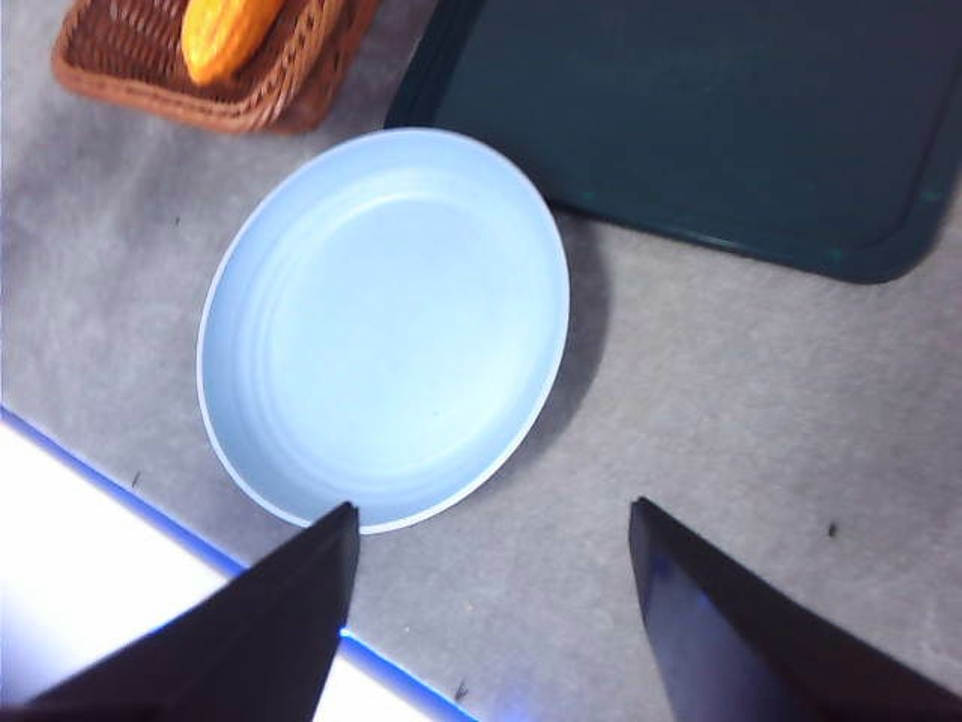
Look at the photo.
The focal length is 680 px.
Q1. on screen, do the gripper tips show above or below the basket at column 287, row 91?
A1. Below

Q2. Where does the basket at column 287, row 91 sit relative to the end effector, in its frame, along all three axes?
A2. Left by 0.101 metres; up by 0.074 metres; forward by 0.256 metres

